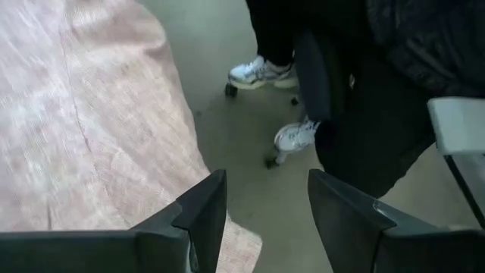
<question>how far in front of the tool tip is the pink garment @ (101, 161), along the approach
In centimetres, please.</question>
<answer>I'd say 5.5 centimetres.</answer>
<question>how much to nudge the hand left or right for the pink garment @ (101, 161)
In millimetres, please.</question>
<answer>Roughly 108 millimetres left for the pink garment @ (101, 161).</answer>
